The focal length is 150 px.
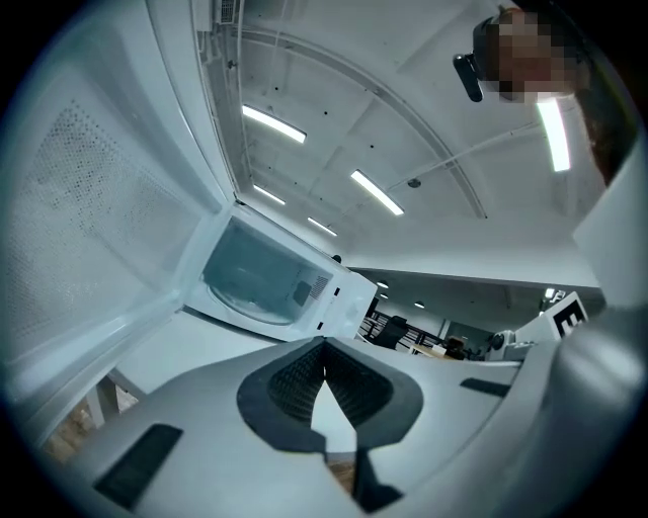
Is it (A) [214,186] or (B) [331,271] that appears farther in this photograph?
(B) [331,271]

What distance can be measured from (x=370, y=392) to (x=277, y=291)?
554 mm

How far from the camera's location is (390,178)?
2871 mm

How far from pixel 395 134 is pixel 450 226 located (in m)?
2.107

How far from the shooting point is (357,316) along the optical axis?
1.315 ft

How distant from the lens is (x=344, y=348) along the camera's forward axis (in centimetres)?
8.8

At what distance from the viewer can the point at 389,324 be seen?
2656mm

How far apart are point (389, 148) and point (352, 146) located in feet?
2.427

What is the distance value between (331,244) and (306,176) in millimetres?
2785

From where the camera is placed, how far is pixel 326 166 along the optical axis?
11.314ft

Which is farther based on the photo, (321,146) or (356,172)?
(321,146)

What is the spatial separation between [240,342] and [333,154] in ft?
12.342

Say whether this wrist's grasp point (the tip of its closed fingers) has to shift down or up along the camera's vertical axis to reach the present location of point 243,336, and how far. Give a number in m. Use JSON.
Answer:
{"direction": "down", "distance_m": 0.114}

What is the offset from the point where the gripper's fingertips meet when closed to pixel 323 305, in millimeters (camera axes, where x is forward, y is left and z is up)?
(279, 5, -61)

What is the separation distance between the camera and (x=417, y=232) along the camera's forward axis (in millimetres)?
3322

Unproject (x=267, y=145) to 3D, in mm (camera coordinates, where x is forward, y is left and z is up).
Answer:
(3396, 1463, 3120)

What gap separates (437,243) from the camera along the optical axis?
2.753 metres

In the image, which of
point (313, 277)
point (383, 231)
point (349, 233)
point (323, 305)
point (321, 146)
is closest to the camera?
point (323, 305)

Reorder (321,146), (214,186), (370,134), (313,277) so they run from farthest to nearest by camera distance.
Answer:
(321,146) → (370,134) → (313,277) → (214,186)

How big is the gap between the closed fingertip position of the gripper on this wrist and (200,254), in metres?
0.261

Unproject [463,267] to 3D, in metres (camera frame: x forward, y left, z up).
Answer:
(2.123, -2.464, -0.113)

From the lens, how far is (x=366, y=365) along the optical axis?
67 millimetres

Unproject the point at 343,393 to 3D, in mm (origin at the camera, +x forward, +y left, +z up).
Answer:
(80, -14, -85)

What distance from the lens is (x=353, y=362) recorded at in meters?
0.073

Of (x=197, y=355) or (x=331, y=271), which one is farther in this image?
(x=331, y=271)

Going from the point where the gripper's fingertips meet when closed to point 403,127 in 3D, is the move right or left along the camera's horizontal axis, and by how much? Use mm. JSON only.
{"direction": "right", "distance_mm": 1262}

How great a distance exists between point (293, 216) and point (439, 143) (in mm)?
4913
